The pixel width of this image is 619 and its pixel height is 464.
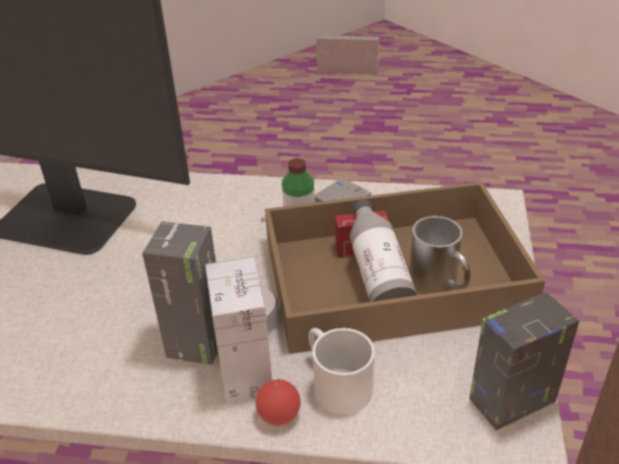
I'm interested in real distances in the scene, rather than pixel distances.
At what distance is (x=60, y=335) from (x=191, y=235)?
30.5cm

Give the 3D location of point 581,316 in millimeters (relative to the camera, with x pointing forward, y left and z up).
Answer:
(2381, -911, -283)

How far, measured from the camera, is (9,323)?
1.104 m

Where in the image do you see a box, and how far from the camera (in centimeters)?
(240,327), 88.7 centimeters

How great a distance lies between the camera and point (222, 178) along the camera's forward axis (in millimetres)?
1400

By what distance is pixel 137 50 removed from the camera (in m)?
1.031

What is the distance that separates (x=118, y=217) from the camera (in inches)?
50.97

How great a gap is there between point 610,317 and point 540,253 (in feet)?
1.202

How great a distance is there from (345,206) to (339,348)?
0.303 m

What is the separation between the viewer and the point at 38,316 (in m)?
1.114

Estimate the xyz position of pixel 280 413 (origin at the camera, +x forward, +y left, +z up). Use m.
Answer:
(0.907, 0.038, -0.231)

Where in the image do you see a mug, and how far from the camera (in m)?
(437, 260), 1.070 m

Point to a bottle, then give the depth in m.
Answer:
(379, 255), 1.058 m

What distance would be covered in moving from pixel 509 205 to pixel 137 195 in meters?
0.697

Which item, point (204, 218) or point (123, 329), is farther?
point (204, 218)

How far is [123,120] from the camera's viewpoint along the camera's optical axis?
1.120m

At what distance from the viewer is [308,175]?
1216mm

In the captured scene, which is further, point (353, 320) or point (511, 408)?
point (353, 320)

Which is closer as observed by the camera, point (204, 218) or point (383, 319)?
point (383, 319)

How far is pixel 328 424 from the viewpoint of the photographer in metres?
0.939
